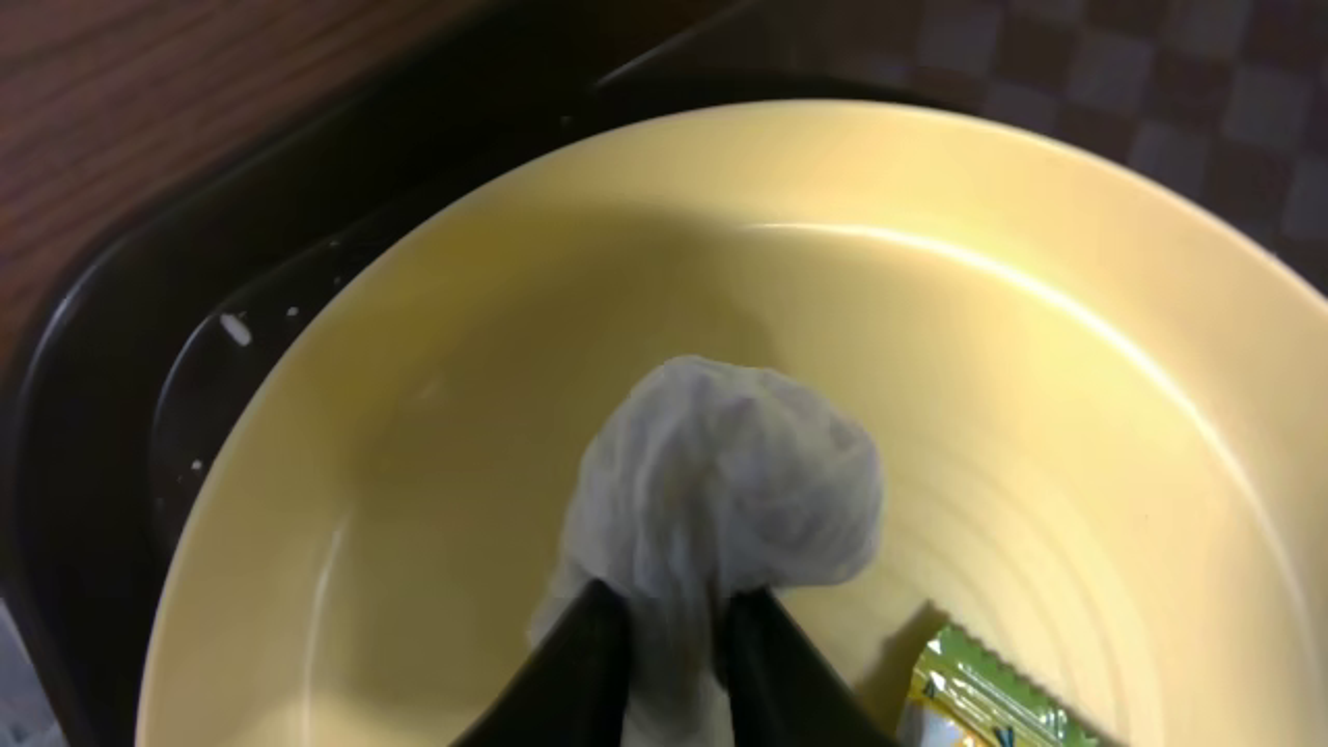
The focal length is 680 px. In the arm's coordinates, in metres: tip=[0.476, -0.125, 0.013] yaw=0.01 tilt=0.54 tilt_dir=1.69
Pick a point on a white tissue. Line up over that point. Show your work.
White tissue: at (727, 499)
Going straight down, the gripper lands at: (662, 613)
Error right in the image ≈ 0.009 m
Error up in the image ≈ 0.017 m
Image right, in the arm's axes = (cos(yaw), sin(yaw)) = (cos(0.01), sin(0.01)) = (1.000, 0.010)
Image up, in the arm's axes = (-sin(yaw), cos(yaw)) = (-0.010, 1.000)
Move = error right × image right + error up × image up = 0.009 × (1.000, 0.010) + 0.017 × (-0.010, 1.000) = (0.009, 0.017) m
Goal = tip + move = (0.476, -0.125) + (0.009, 0.017) = (0.485, -0.108) m
Distance to move = √(0.009² + 0.017²) = 0.019 m
Lined up to begin with (within 0.02 m)? 0.019 < 0.02, so yes
